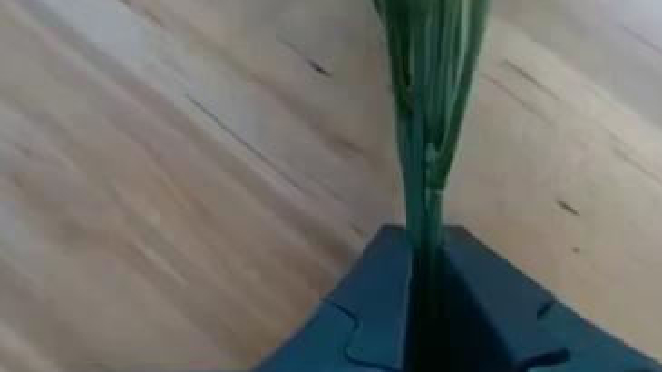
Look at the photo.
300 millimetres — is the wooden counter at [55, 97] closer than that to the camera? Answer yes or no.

yes

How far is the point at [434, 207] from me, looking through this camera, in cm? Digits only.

11

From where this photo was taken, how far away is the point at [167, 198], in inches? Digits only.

4

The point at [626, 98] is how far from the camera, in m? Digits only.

0.12

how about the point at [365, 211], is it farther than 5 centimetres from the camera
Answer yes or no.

yes

